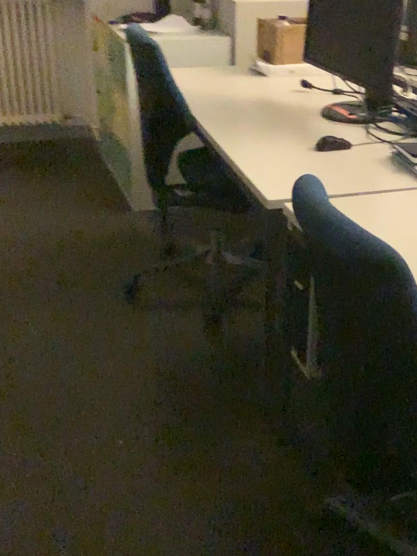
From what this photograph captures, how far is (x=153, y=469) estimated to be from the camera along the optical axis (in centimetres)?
212

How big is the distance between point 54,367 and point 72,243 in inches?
39.3

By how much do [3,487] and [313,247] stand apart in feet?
4.23

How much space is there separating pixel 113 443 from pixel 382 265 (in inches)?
53.3

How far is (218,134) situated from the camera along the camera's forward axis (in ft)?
7.93

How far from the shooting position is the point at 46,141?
478 cm

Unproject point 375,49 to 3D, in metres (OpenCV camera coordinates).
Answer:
(0.53, -0.72, 2.42)

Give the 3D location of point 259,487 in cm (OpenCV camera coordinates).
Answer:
(13, 56, 206)

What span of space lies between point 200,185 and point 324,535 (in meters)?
1.35

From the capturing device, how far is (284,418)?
2311mm

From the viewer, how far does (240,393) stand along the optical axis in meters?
2.44

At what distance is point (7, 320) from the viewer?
9.35ft

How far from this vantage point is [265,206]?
2.08 m

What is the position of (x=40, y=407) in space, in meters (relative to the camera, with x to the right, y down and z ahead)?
(-0.51, 0.39, 2.37)

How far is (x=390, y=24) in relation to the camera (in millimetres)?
2380

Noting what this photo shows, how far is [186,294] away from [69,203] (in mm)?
1150

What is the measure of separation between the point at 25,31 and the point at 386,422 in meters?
3.84

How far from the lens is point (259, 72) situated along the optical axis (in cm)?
329
